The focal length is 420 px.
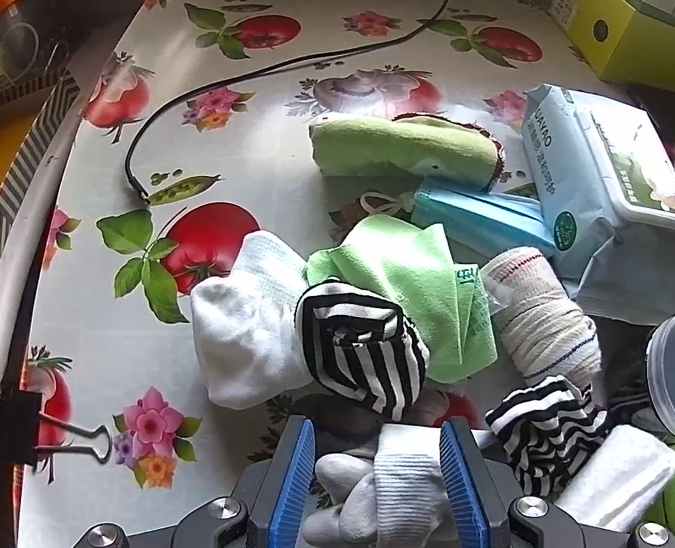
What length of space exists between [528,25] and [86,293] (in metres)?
0.505

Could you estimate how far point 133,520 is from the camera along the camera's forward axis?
0.613ft

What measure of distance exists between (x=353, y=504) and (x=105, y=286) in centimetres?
20.9

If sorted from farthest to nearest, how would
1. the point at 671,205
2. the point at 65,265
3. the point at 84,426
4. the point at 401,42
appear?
the point at 401,42, the point at 65,265, the point at 84,426, the point at 671,205

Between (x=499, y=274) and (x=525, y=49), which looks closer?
(x=499, y=274)

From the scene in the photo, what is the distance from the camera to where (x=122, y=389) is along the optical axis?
0.221 metres

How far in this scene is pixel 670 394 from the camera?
0.147 meters

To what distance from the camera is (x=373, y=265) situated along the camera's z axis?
0.203m

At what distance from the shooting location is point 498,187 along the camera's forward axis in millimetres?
270

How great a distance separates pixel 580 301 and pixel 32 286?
1.292ft

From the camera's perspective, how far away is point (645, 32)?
0.271 metres

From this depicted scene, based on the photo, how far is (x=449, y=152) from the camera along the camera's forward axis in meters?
0.225

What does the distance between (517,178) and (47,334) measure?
0.348 meters

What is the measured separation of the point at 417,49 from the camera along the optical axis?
34.7 centimetres

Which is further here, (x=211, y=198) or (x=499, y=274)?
(x=211, y=198)

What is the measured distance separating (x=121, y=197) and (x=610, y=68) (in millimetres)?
464

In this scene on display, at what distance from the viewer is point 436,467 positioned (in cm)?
15.2

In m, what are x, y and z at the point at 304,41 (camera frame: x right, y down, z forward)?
(-0.035, -0.224, 0.356)

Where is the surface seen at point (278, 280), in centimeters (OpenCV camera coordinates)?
(-2.9, 0.3, 20.1)

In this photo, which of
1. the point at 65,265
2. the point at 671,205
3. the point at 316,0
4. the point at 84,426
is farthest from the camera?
the point at 316,0

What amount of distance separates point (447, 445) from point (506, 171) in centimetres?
23.0

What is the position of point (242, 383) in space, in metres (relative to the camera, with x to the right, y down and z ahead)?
(-0.045, 0.050, 0.186)

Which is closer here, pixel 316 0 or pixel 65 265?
pixel 65 265
